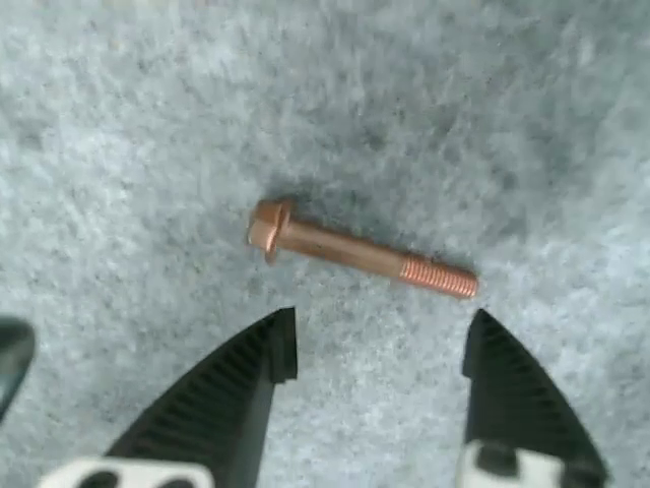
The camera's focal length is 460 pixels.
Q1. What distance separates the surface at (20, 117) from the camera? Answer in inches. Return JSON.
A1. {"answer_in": 5}

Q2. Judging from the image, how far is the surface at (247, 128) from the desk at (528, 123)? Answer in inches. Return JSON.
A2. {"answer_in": 3}

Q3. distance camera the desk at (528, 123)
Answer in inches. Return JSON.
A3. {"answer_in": 5}

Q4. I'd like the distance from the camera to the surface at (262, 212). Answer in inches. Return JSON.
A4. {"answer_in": 5}

